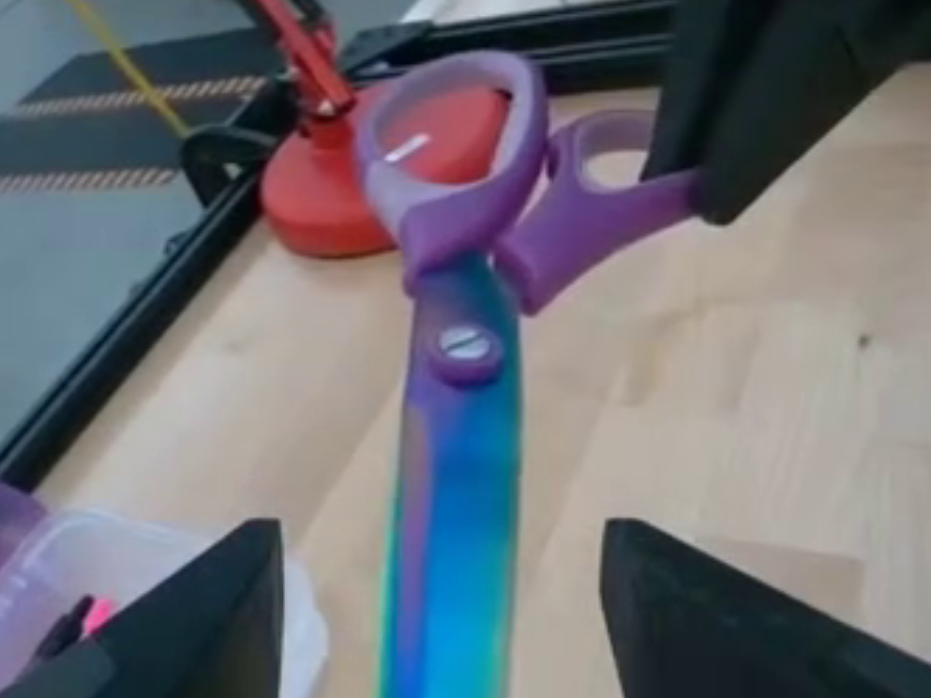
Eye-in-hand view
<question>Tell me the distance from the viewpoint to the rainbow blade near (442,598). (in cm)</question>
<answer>9.4 centimeters</answer>
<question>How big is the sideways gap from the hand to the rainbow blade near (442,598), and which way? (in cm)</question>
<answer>0.2 centimeters left</answer>
